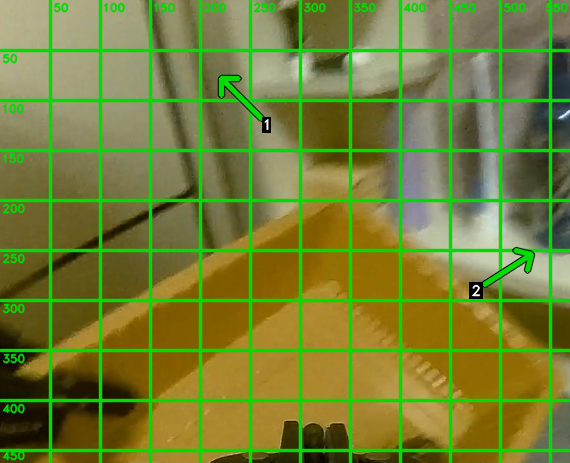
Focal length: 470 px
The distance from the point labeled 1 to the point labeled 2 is 39.5 cm.
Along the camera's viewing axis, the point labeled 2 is 30.9 cm out.
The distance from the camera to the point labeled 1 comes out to 54.7 cm.
